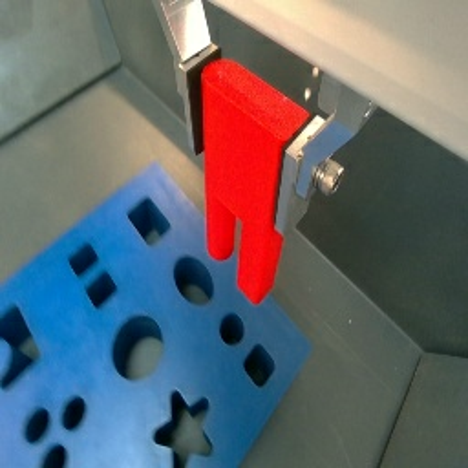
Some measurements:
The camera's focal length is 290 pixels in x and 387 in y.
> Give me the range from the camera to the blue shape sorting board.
26.3cm.
